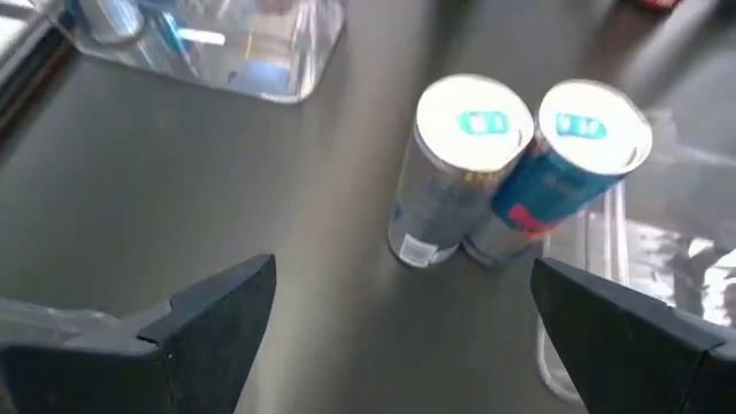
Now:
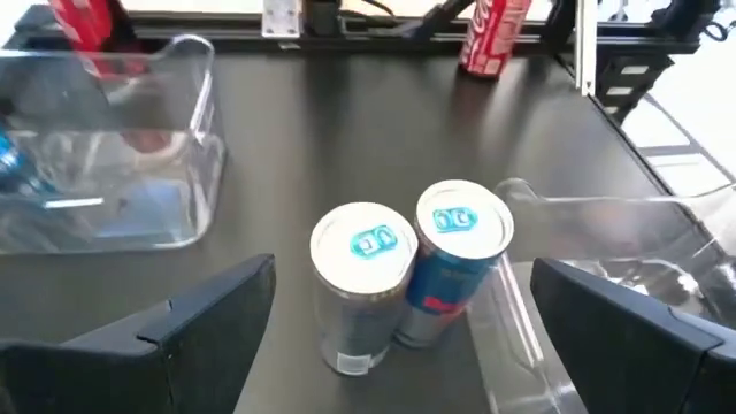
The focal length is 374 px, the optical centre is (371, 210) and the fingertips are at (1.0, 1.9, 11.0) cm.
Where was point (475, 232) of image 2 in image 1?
[600, 145]
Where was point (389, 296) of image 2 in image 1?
[484, 180]
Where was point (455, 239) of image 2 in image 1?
[574, 145]
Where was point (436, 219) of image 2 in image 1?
[559, 119]
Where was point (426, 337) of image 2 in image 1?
[494, 253]
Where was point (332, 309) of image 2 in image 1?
[420, 180]
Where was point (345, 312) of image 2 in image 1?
[433, 184]
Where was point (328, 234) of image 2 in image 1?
[439, 97]
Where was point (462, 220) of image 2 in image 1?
[590, 128]
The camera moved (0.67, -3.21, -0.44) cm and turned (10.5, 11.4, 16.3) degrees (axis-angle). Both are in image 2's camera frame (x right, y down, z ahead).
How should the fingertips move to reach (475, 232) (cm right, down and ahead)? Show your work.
Same point in image 1: (600, 145)
Lens distortion: small
With the camera's turn undone = (600, 145) rotated by (-10.5, -11.4, -16.3) degrees = (490, 171)
Parallax in y = 171 - 232 = -61 px
Pixels from centre = 171 - 210 = -39 px
Depth = (focal length * move down - pixels from centre * move ahead) / parallax = (374 * (-3.21) - (-39) * (-0.44)) / (-61) = (-1200.54 - 17.16) / (-61) = -1217.7 / (-61) = 20.0 cm
Right of the camera = (x - centre x) * depth / focal length = (475 - 371) * 20.0 / 374 = 5.6 cm
Down from the camera = (y - centre y) * depth / focal length = (232 - 210) * 20.0 / 374 = 1.2 cm
From the fingertips = (right, down, depth) - fingertips = (5.6, 1.2, 20.0) - (1.0, 1.9, 11.0) = (4.6, -0.7, 9.0) cm
Between the fingers? no
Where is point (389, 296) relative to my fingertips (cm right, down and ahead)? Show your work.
Same point in image 1: (484, 180)
Lens distortion: small
With the camera's turn undone = (484, 180) rotated by (-10.5, -11.4, -16.3) degrees = (404, 229)
Parallax in y = 229 - 296 = -67 px
Pixels from centre = 229 - 210 = 19 px
Depth = (focal length * move down - pixels from centre * move ahead) / parallax = (374 * (-3.21) - 19 * (-0.44)) / (-67) = (-1200.54 - (-8.36)) / (-67) = -1192.18 / (-67) = 17.8 cm
Right of the camera = (x - centre x) * depth / focal length = (389 - 371) * 17.8 / 374 = 0.9 cm
Down from the camera = (y - centre y) * depth / focal length = (296 - 210) * 17.8 / 374 = 4.1 cm
From the fingertips = (right, down, depth) - fingertips = (0.9, 4.1, 17.8) - (1.0, 1.9, 11.0) = (-0.1, 2.2, 6.8) cm
Between the fingers? no
